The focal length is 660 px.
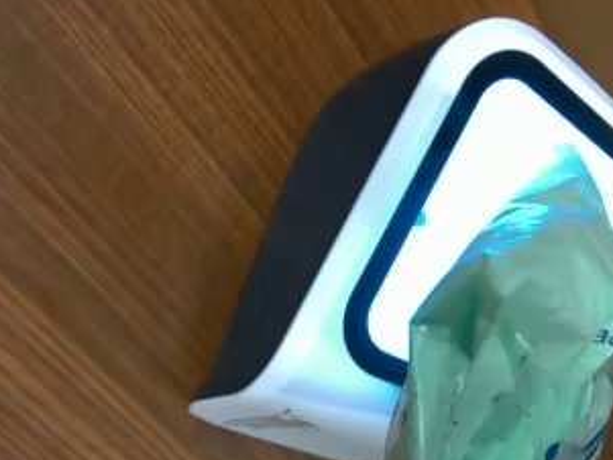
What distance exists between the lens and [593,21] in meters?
0.278

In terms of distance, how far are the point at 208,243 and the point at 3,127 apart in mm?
61

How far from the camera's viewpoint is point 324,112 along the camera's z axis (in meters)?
0.223

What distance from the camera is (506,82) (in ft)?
0.505

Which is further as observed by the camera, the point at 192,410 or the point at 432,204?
the point at 192,410

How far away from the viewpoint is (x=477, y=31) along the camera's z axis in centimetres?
15.0

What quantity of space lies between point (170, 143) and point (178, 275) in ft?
0.129

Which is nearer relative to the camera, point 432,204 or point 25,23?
point 432,204

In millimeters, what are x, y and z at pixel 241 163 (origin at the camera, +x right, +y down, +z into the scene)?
(-19, -21, 217)

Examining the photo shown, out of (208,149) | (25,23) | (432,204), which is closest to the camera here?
(432,204)

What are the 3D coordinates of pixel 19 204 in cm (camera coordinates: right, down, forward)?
(-7.3, -0.6, 18.5)

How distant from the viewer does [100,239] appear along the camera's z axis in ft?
0.637

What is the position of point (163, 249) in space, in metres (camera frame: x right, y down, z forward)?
(-0.041, 0.006, 0.202)

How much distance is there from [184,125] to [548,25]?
0.597ft

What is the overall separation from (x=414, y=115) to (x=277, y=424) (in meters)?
0.088

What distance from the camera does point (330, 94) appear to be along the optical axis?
0.236 meters

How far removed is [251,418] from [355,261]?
0.056 metres

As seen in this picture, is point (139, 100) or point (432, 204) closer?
point (432, 204)

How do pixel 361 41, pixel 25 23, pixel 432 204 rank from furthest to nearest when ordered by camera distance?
pixel 361 41 → pixel 25 23 → pixel 432 204

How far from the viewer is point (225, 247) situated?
8.33 inches

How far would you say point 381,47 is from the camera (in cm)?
24.8

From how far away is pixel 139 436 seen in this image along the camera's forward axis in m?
0.193

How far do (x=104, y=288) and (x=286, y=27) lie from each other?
0.339ft
